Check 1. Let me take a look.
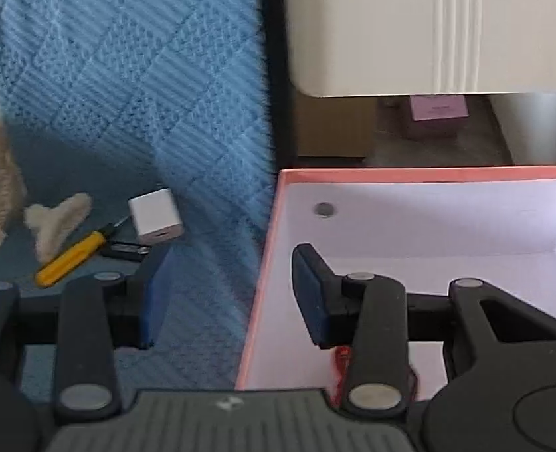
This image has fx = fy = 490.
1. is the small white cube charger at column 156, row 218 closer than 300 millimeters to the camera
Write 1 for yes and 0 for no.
0
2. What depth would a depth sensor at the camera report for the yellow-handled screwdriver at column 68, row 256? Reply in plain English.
Maybe 528 millimeters.
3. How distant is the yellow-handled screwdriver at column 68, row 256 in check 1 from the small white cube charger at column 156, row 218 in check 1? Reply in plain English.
113 millimeters
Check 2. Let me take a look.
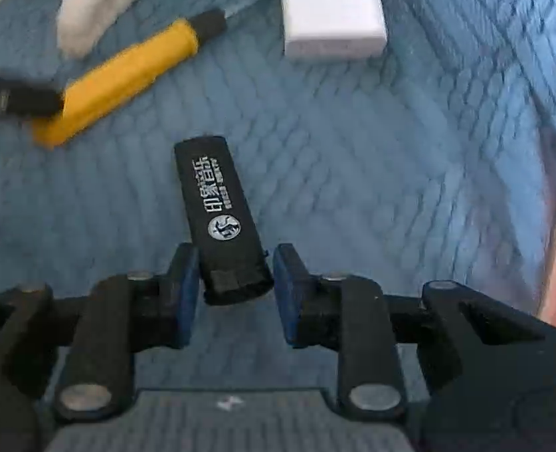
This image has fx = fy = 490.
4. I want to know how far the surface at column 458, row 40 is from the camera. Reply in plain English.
Close to 228 millimeters.
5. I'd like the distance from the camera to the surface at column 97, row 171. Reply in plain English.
I'd estimate 213 millimeters.
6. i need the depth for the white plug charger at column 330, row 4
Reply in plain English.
I'd say 221 millimeters.
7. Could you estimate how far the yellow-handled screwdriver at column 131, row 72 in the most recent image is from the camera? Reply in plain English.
Depth: 222 millimeters.
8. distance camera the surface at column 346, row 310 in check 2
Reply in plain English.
It's roughly 86 millimeters from the lens.
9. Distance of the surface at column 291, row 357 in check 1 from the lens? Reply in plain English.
That's 434 millimeters.
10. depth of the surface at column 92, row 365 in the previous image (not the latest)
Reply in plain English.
Maybe 65 millimeters.
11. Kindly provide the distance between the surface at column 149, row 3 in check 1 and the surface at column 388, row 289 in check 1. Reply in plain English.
Somewhere around 423 millimeters.
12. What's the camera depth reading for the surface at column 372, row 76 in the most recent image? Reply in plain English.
Roughly 236 millimeters.
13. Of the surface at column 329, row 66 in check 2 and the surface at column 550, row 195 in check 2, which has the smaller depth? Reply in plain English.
The surface at column 550, row 195 in check 2 is closer to the camera.
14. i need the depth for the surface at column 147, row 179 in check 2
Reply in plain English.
Looks like 213 millimeters.
